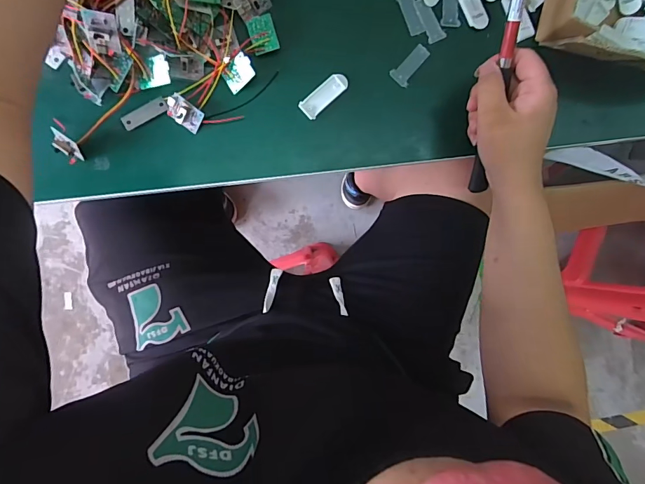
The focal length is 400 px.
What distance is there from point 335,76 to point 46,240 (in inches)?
41.24

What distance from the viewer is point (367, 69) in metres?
0.418

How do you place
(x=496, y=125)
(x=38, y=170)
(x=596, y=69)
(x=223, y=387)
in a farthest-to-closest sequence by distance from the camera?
(x=596, y=69) > (x=38, y=170) > (x=496, y=125) > (x=223, y=387)

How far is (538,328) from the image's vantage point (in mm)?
397

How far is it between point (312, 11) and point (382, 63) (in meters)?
0.090

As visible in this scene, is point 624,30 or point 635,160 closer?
point 624,30

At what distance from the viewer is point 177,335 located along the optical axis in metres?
0.535

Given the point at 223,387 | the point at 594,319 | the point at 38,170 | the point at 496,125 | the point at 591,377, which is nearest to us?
the point at 223,387

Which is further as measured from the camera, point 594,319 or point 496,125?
point 594,319

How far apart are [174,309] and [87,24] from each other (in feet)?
1.113

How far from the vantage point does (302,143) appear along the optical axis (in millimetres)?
424

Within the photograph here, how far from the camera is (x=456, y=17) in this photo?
422 mm

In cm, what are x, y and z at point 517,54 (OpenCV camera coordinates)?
(18.7, -17.9, 36.9)

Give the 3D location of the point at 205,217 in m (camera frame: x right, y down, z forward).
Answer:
(-0.176, -0.038, 0.606)

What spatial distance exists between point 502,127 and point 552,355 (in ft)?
0.761

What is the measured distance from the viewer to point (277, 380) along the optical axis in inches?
13.66

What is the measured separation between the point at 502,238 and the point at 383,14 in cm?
26.8

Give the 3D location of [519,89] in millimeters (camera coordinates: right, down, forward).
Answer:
(188, -145, 367)

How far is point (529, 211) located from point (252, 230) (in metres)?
0.872

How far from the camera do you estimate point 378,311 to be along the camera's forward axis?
0.558 meters

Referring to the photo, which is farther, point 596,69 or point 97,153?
point 596,69

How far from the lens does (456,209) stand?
54.9cm

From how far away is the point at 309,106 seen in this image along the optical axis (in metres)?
0.415
